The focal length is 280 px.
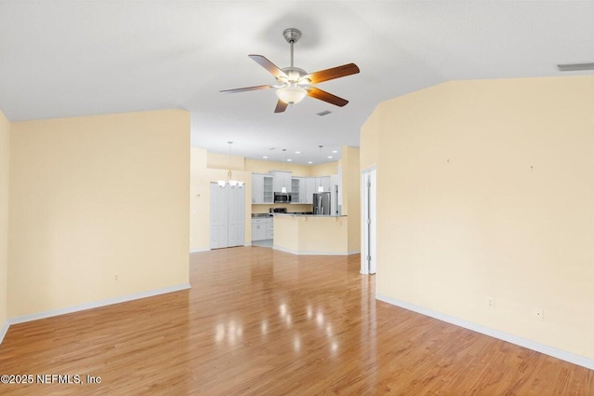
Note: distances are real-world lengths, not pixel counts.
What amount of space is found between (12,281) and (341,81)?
4.68 metres

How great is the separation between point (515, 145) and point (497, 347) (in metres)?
2.08

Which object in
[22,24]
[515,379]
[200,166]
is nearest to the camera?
[22,24]

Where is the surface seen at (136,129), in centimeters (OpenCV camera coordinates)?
(-245, -105, 434)

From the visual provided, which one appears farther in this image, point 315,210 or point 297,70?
point 315,210

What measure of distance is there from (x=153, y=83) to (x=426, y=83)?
10.9 feet

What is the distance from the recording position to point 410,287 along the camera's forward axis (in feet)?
12.8

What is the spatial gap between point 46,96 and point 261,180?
24.2 ft

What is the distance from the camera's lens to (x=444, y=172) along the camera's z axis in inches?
140

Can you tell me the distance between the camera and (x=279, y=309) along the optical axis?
3835mm

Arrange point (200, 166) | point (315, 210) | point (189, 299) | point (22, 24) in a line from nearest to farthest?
point (22, 24) → point (189, 299) → point (200, 166) → point (315, 210)

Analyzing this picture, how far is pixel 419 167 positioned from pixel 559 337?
7.35ft

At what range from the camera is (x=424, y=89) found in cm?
375

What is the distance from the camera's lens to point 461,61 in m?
2.86

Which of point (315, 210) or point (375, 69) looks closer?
point (375, 69)

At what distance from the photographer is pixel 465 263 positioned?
3329mm

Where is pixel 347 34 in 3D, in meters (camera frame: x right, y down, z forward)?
(0.45, -1.45, 2.52)

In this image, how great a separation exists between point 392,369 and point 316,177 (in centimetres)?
925

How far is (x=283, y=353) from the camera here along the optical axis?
272 cm

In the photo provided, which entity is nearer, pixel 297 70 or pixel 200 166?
pixel 297 70

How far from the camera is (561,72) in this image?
8.72 feet

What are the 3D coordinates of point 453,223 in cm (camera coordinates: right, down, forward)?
(189, 30, 344)

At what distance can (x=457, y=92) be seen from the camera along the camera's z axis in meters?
3.43
